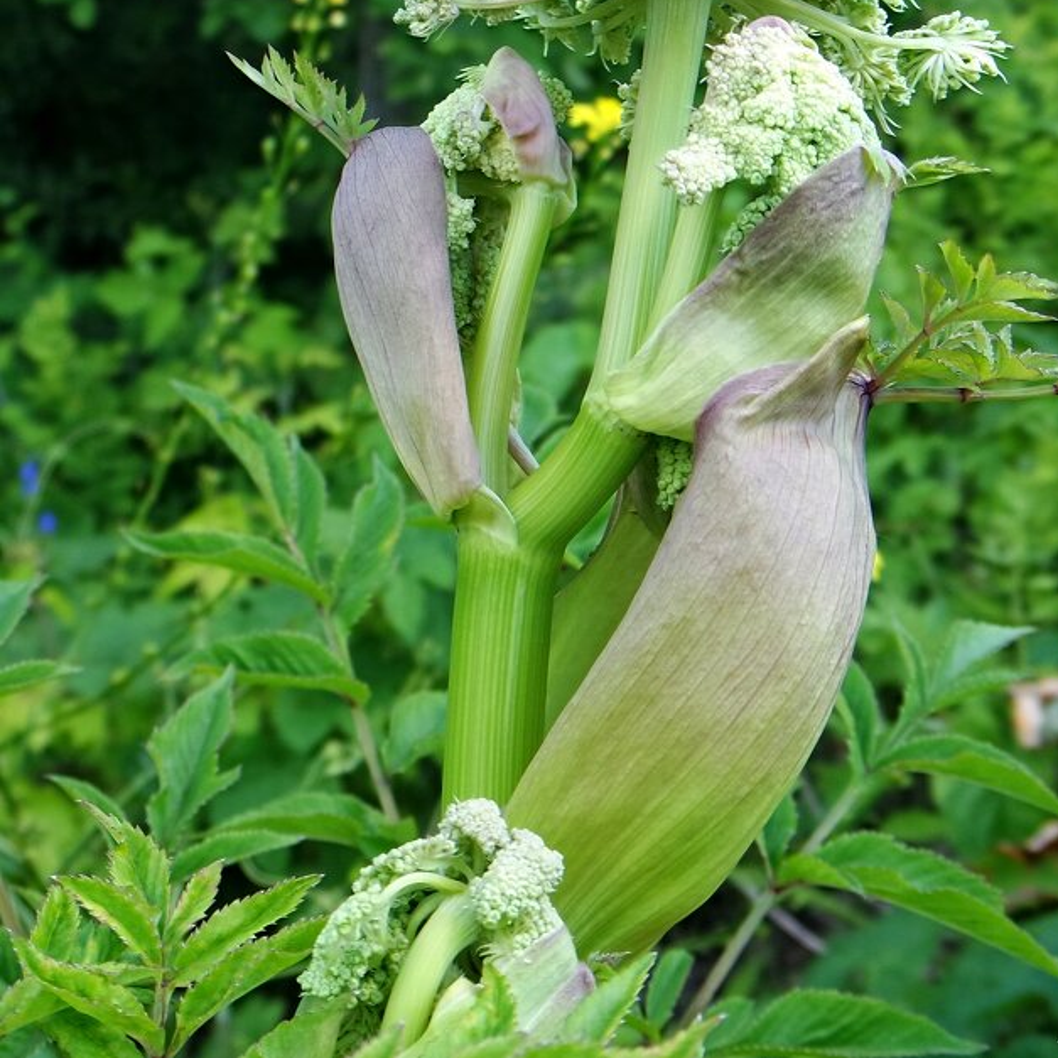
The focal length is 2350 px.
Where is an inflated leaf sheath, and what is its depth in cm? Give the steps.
Location: (712, 657)
Opposite edges: (586, 950), (859, 323)
Apparent span = sqrt((859 - 586)^2 + (950 - 323)^2) = 684 px
Real span ≈ 15.1 cm
Depth = focal length * real span / apparent span = 2350 * 15.1 / 684 = 51.9 cm
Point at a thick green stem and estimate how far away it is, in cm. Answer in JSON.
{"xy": [647, 154], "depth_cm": 55.8}
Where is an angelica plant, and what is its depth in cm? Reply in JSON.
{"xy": [672, 378], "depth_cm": 52.6}
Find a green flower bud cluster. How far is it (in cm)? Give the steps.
Location: (437, 922)
Opposite edges: (306, 996), (555, 854)
Apparent span = sqrt((555 - 306)^2 + (996 - 854)^2) = 287 px
Real span ≈ 6.3 cm
Depth = focal length * real span / apparent span = 2350 * 6.3 / 287 = 51.6 cm
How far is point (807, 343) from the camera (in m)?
0.523
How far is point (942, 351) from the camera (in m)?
0.546
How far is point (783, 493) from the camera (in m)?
0.512
